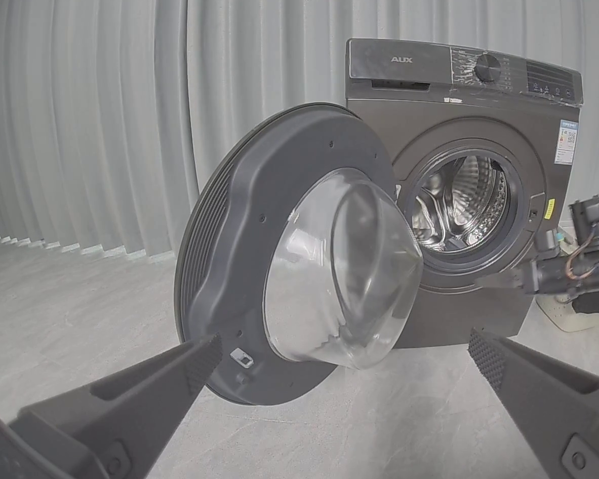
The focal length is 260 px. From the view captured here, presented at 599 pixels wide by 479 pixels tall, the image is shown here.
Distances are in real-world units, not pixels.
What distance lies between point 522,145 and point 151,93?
1351 mm

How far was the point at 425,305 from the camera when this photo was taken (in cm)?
67.0

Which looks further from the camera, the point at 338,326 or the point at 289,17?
the point at 289,17

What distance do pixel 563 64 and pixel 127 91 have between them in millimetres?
2065

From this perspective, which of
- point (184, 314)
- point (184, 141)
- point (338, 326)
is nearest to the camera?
point (184, 314)

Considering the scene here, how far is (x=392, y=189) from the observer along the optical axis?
1.580ft

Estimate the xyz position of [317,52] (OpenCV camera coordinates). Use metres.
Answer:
(0.051, -0.720, 0.865)

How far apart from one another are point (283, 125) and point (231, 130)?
0.884m

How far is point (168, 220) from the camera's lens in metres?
1.229

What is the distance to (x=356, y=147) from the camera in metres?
0.350

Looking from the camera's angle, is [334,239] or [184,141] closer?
[334,239]

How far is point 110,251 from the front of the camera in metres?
1.419

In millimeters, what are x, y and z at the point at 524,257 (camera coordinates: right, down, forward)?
(606, 70, 564)

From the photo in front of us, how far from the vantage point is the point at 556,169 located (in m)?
0.442

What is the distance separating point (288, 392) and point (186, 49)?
3.923ft

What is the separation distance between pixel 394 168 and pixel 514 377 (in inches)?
20.66

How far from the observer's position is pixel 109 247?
1414 millimetres

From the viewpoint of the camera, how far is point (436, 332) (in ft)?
2.335

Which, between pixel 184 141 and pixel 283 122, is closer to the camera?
pixel 283 122

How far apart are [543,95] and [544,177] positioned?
20.4 cm

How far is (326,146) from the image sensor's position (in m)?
0.300

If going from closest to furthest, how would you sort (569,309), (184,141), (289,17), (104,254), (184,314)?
(184,314) < (569,309) < (289,17) < (184,141) < (104,254)

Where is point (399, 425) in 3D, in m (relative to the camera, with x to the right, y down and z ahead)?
(0.230, 0.473, 0.560)
